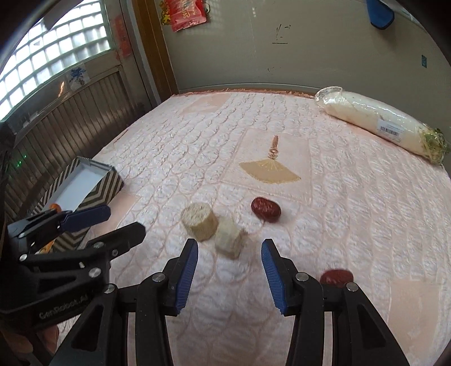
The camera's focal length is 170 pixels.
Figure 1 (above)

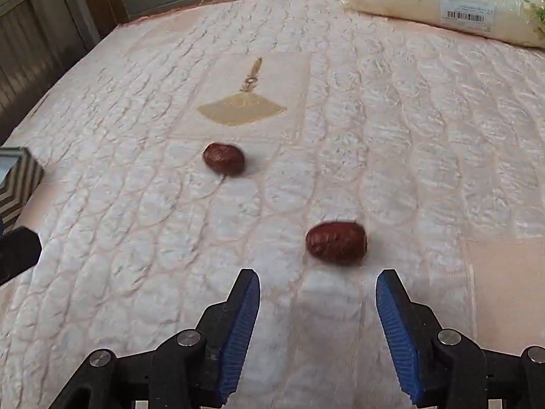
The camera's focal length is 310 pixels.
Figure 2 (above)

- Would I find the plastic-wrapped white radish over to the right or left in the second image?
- right
